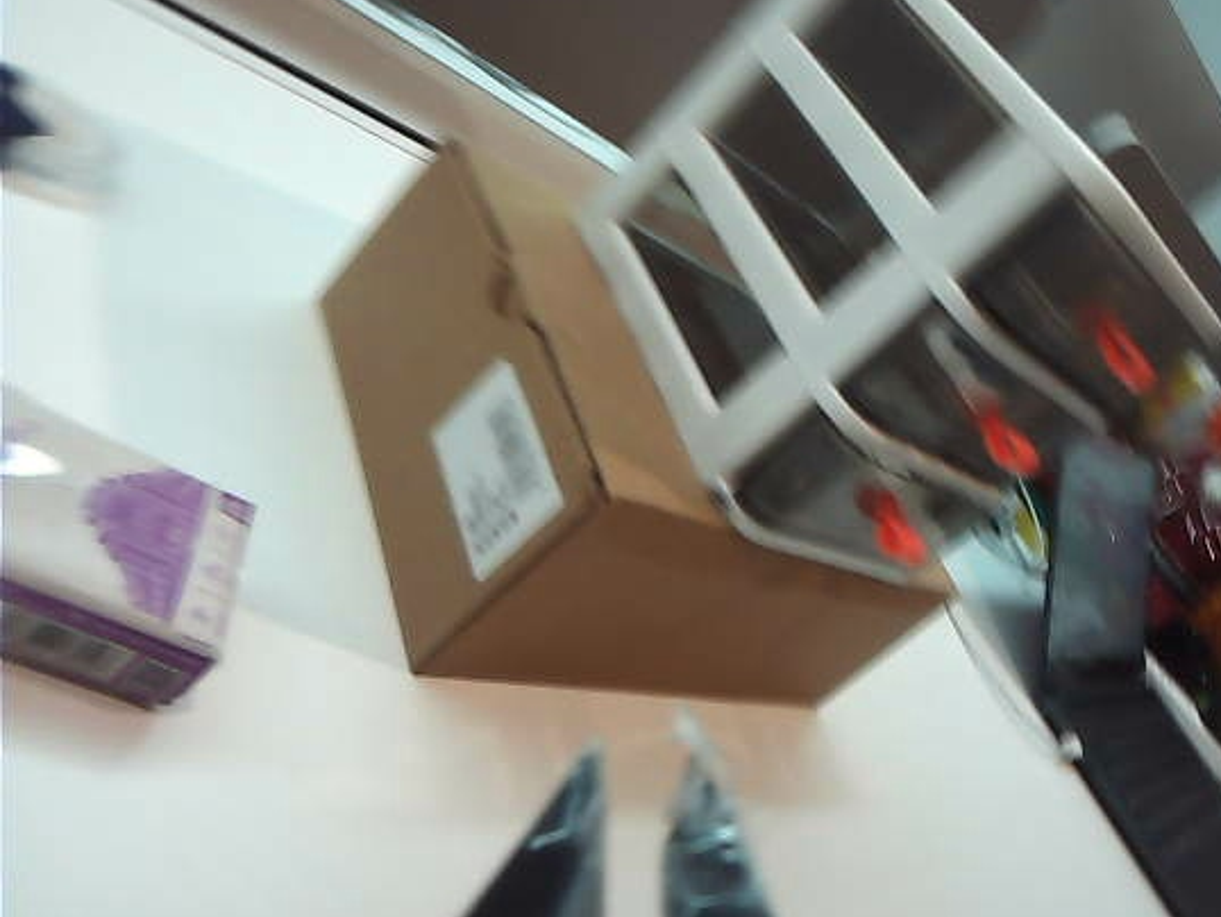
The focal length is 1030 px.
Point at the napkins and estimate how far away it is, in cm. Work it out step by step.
Position in the image: (114, 573)
Edge pixels: (55, 677), (135, 450)
Apparent size = √((135 − 55)² + (677 − 450)²) = 241 px
True size ≈ 5.4 cm
Distance = focal length × true size ÷ apparent size = 1030 × 5.4 ÷ 241 = 23.1 cm
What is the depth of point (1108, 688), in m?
0.85
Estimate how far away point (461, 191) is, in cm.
37.2
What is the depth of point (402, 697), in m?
0.31
